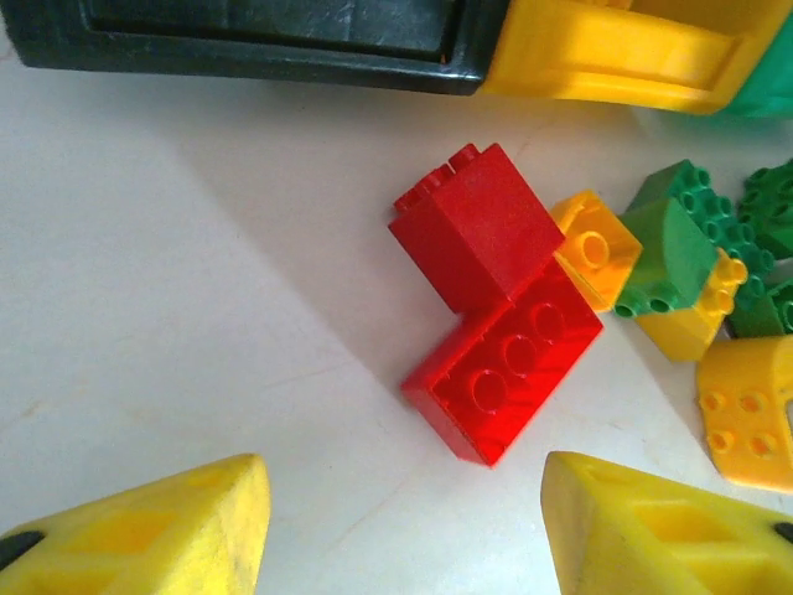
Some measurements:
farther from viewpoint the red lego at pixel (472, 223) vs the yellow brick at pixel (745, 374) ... yellow brick
